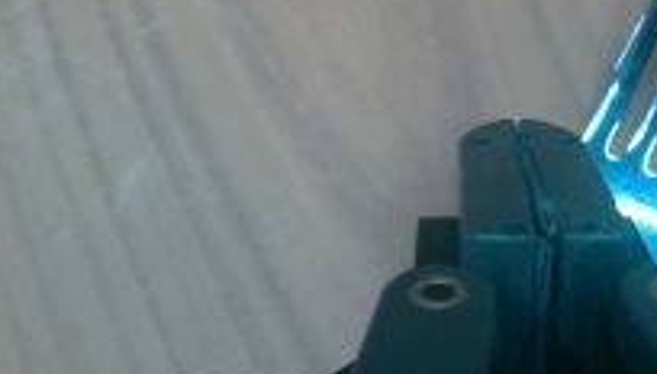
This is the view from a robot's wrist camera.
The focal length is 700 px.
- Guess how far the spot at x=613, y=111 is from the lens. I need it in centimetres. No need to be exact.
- Roughly 11 centimetres from the viewpoint.
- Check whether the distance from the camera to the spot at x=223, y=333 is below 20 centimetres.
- yes
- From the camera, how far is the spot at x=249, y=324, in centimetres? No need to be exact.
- The spot at x=249, y=324 sits about 12 centimetres away.
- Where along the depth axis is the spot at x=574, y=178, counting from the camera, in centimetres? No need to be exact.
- Looks like 8 centimetres.
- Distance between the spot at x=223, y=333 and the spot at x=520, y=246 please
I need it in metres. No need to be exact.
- Around 0.06 metres, point to point.
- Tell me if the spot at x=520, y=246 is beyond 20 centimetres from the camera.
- no
